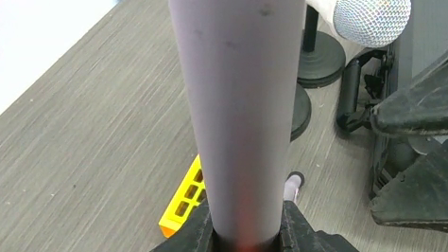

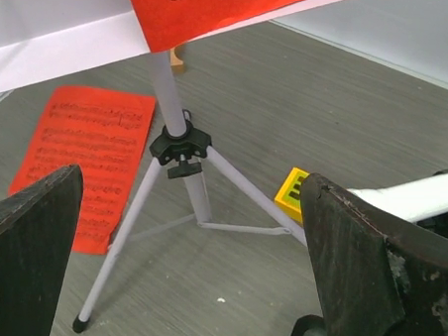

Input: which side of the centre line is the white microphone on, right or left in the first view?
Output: right
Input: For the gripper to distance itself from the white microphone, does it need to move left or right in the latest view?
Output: left
